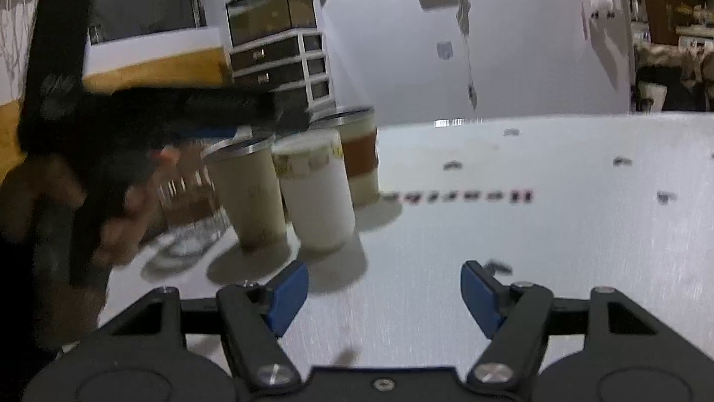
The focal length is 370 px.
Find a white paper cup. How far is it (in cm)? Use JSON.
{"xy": [308, 160], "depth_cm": 29.9}
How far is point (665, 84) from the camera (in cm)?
103.3
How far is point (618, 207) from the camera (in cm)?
30.8
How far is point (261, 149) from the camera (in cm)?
33.6
